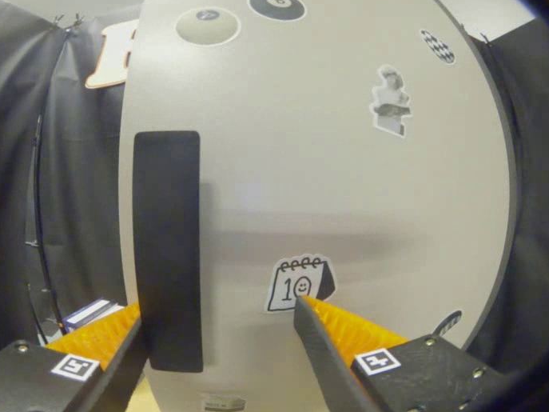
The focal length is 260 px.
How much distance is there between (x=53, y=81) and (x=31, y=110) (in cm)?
15.9

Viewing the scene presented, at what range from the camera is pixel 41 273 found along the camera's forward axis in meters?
0.567

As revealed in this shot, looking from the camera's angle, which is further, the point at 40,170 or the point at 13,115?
the point at 40,170

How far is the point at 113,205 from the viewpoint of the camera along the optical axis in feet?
2.081

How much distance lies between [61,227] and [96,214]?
0.139 m

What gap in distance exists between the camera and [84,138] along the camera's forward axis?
0.602 m

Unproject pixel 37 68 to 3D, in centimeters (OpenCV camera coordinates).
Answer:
(-72.9, -51.9, 45.9)

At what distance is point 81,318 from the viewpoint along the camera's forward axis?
0.389 metres

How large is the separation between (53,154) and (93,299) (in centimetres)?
54.1

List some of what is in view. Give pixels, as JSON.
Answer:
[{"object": "calendar sticker", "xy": [301, 283]}, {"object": "cabinet door", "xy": [334, 165]}, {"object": "billiard-ball sticker", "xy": [277, 6]}, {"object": "dark handle", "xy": [166, 250]}]

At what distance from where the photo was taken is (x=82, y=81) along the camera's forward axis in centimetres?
58.3

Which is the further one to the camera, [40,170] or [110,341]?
[40,170]

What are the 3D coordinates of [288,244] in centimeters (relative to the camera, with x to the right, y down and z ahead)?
(0.9, 2.6, 15.6)

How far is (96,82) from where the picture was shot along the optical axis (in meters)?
0.592

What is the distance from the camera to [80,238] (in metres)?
0.609

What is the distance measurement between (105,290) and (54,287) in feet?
0.650

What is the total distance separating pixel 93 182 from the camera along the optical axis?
0.618 meters

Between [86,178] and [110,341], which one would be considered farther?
[86,178]
